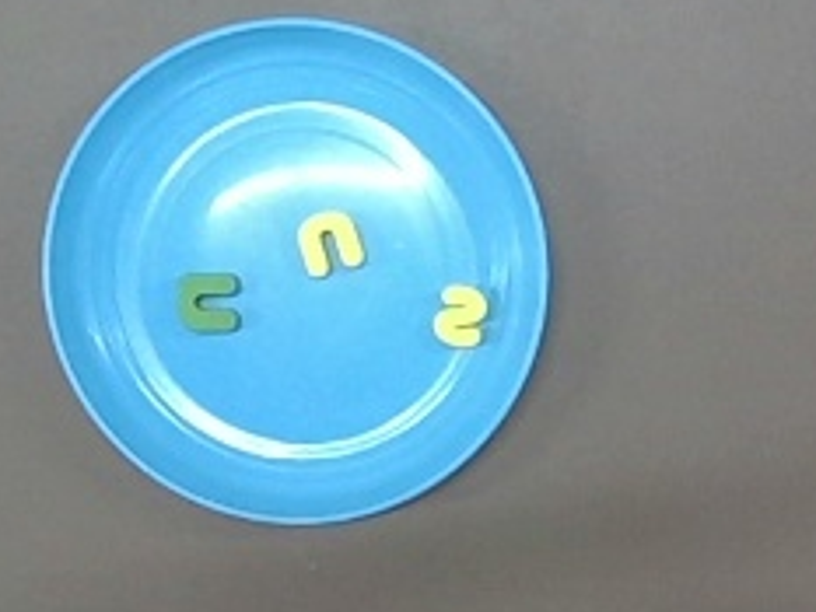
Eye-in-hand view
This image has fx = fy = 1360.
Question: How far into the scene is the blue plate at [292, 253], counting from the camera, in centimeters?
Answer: approximately 54.6 centimeters

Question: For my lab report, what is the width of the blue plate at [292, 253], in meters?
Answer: approximately 0.198 meters

